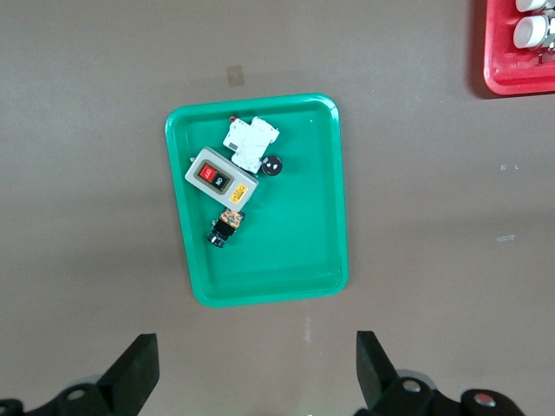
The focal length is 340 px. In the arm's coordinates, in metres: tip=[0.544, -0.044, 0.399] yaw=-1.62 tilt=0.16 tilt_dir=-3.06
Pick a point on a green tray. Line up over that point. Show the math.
Green tray: at (286, 255)
Where the gripper would land: (268, 189)
Error right in the image ≈ 0.029 m
Error up in the image ≈ -0.116 m
Image right, in the arm's axes = (cos(yaw), sin(yaw)) = (cos(-1.62), sin(-1.62)) = (-0.049, -0.999)
Image up, in the arm's axes = (-sin(yaw), cos(yaw)) = (0.999, -0.049)
Move = error right × image right + error up × image up = 0.029 × (-0.049, -0.999) + (-0.116) × (0.999, -0.049) = (-0.117, -0.023) m
New position = tip + move = (0.544, -0.044) + (-0.117, -0.023) = (0.427, -0.067) m
Distance to move = √((-0.117)² + (-0.023)²) = 0.119 m
Lined up already (within 0.02 m)? 0.119 ≥ 0.02, so no
